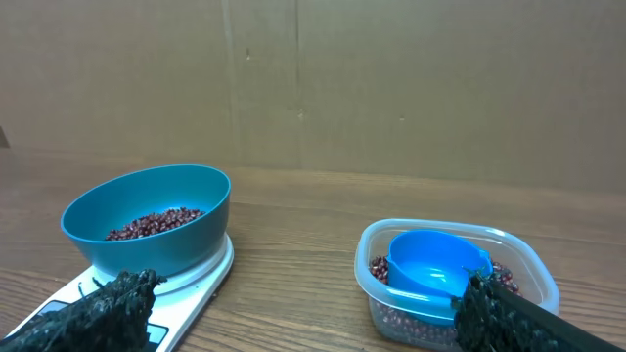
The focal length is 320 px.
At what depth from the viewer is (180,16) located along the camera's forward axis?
606mm

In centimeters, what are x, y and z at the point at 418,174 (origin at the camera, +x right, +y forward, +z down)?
(20.9, 61.4, 0.1)

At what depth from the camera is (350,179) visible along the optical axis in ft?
2.014

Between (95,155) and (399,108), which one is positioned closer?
(399,108)

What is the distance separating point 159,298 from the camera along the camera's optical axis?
1.030 feet

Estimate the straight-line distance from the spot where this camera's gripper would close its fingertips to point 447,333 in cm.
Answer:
21.9

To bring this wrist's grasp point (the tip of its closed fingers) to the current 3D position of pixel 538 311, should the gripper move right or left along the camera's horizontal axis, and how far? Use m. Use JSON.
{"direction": "right", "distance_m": 0.051}

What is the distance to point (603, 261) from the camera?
38.1cm

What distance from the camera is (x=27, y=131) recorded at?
821mm

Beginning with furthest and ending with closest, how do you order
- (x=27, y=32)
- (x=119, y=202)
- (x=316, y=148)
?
(x=27, y=32) → (x=316, y=148) → (x=119, y=202)

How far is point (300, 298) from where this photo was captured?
0.341 metres

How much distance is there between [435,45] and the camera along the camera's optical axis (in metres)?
0.522

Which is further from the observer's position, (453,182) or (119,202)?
(453,182)

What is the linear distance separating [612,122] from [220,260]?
631 millimetres

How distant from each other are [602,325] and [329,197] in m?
0.365

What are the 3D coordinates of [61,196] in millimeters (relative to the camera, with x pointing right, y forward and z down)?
(-461, 582, 41)

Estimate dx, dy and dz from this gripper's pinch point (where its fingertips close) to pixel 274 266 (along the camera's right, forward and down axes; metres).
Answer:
(-0.044, 0.295, 0.079)

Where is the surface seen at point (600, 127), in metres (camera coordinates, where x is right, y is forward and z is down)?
(0.471, 0.510, -0.076)

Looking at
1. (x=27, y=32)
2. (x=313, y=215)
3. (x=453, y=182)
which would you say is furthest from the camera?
(x=27, y=32)

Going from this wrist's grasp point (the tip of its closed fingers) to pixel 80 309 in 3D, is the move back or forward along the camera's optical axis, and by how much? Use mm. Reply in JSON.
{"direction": "back", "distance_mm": 27}

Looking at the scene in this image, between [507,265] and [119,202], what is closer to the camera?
[507,265]

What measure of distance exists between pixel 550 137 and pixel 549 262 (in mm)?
256

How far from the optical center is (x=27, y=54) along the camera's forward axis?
0.725 m

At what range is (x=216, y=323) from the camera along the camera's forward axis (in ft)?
1.031

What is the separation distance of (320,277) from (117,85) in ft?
2.082

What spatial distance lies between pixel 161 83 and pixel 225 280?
488mm

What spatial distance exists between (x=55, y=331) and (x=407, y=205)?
0.502m
